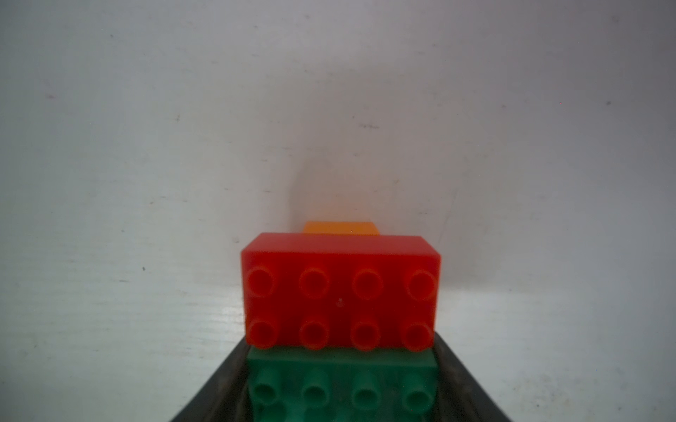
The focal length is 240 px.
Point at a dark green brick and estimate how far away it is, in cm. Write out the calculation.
Position in the image: (344, 391)
Edges: (248, 384), (438, 384)
Span in the image = 438 - 248 = 190 px
True span ~ 5.5 cm
Depth = focal length * true span / span in the image = 240 * 5.5 / 190 = 6.9 cm
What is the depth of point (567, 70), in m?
0.10
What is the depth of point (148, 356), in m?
0.12
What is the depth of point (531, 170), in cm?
11.1
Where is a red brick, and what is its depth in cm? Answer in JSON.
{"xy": [340, 292], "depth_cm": 6.7}
